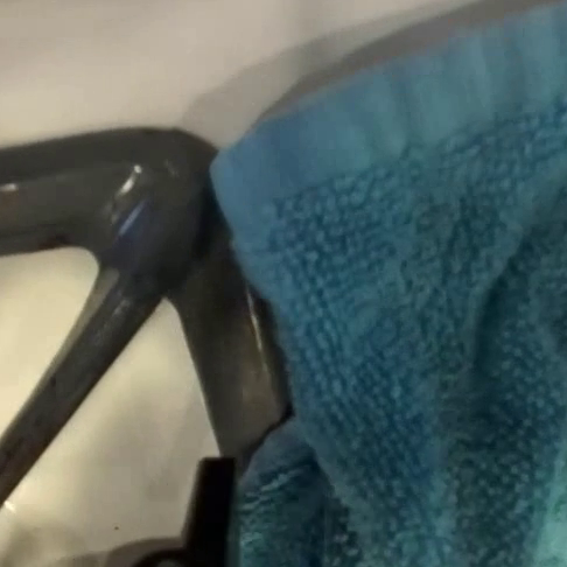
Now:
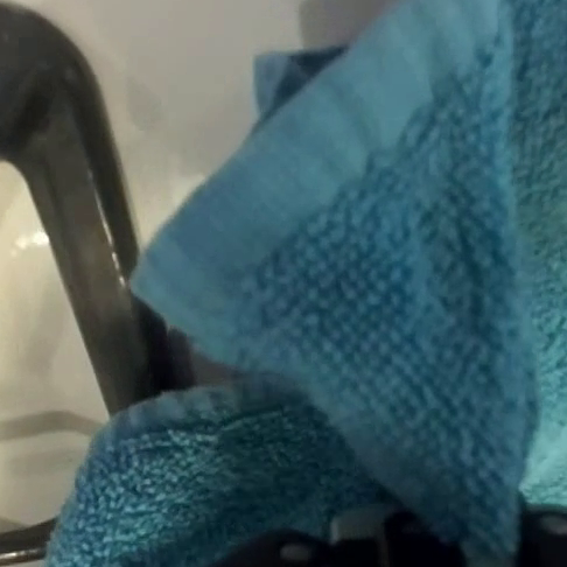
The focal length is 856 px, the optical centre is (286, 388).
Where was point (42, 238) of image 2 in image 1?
[190, 373]
